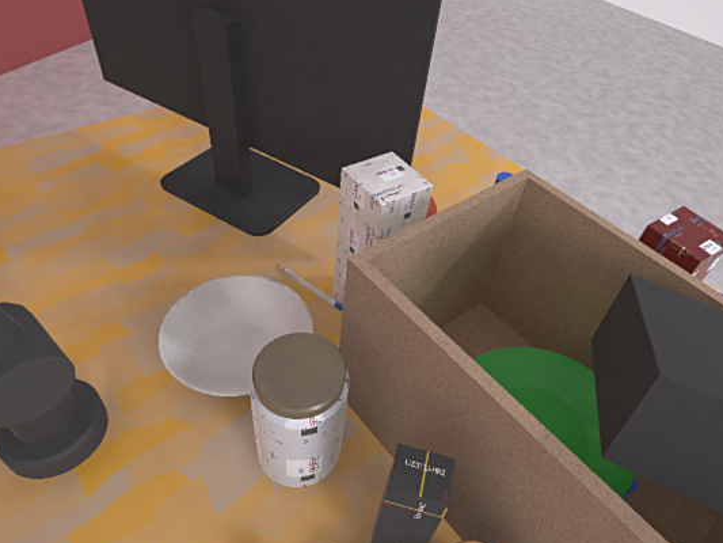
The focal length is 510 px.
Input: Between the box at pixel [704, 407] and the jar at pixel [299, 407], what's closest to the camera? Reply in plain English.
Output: The box is closer to the camera.
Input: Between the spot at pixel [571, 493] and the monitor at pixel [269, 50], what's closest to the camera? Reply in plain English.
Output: The spot at pixel [571, 493] is closer to the camera.
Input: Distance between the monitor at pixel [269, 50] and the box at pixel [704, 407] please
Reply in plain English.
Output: Estimated: 60.1 cm.
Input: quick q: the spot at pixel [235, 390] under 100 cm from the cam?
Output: yes
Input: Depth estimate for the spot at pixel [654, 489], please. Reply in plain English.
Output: 55.6 cm.
